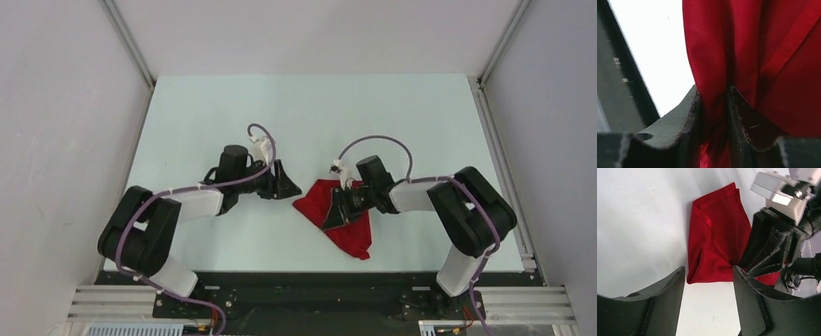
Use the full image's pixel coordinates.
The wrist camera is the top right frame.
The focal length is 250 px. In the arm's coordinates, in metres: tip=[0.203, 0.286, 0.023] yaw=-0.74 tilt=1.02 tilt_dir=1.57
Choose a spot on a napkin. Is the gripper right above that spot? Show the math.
Napkin: at (791, 14)
Going straight down, the gripper lands at: (730, 84)
Offset right in the picture ≈ 0.042 m
Offset up in the picture ≈ 0.043 m
Picture right, in the arm's axes = (cos(yaw), sin(yaw)) = (cos(-0.74), sin(-0.74)) = (0.738, -0.674)
Picture up, in the arm's axes = (-sin(yaw), cos(yaw)) = (0.674, 0.738)
Move = offset right · picture right + offset up · picture up = 0.042 · (0.738, -0.674) + 0.043 · (0.674, 0.738) = (0.060, 0.003) m
Target = tip + move = (0.203, 0.286) + (0.060, 0.003) = (0.263, 0.289) m
Length of the move = √(0.060² + 0.003²) = 0.060 m
Lined up (within 0.02 m)? 0.060 ≥ 0.02, so no
